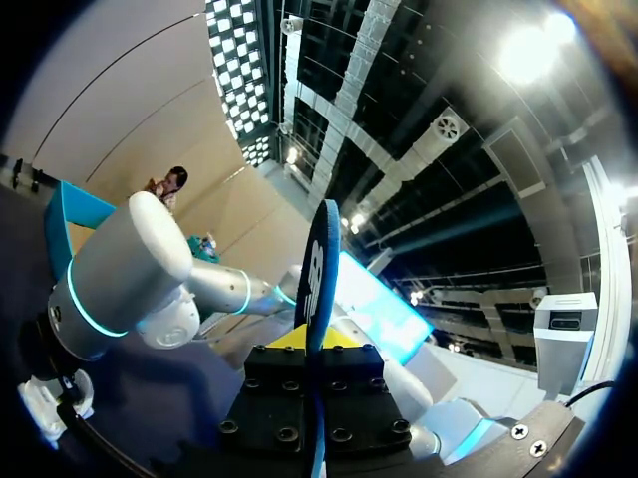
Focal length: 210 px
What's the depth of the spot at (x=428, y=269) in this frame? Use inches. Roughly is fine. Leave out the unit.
262
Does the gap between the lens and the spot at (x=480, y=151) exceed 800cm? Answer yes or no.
no
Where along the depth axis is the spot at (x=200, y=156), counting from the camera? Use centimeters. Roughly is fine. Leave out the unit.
207
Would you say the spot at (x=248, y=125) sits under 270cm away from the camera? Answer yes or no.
no
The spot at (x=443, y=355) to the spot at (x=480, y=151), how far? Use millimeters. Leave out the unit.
4134
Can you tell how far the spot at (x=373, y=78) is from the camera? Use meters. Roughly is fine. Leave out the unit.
3.76
